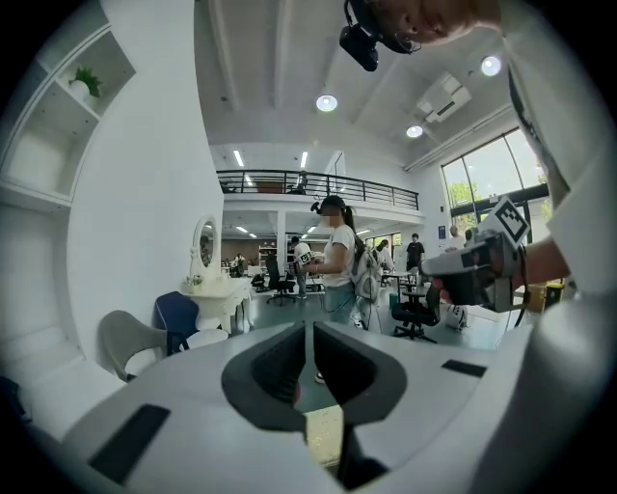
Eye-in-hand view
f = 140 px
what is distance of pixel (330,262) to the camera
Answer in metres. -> Pixel (330,262) lies at roughly 1.013 metres from the camera.
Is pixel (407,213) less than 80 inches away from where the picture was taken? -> no
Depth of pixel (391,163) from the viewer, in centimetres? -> Pixel (391,163) lies at roughly 524.2 centimetres from the camera.
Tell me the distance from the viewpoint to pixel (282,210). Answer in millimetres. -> Pixel (282,210) sits 4380 millimetres from the camera.
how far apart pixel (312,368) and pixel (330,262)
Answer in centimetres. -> The real-world distance between pixel (312,368) and pixel (330,262) is approximately 116.4 centimetres.
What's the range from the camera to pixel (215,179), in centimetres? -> Seen from the camera, pixel (215,179) lies at a depth of 181.6 centimetres.
